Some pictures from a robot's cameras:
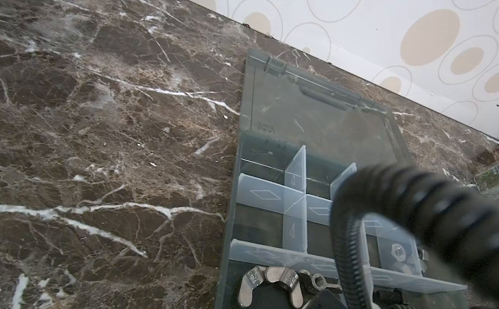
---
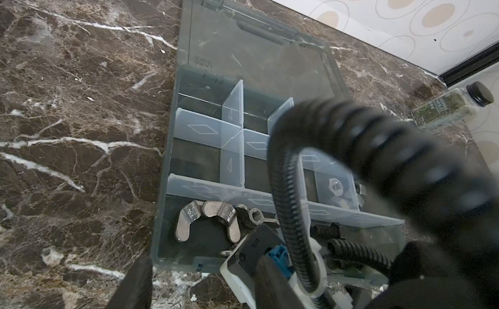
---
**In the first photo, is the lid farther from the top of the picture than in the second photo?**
Yes

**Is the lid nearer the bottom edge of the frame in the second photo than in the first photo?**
No

